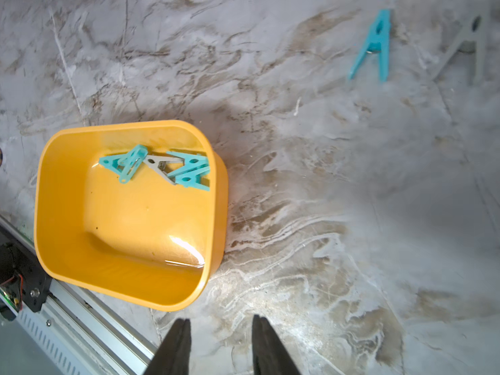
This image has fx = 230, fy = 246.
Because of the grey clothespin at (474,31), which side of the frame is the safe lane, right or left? left
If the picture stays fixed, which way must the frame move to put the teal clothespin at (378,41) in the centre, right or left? right
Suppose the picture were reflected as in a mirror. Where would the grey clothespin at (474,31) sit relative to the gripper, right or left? left
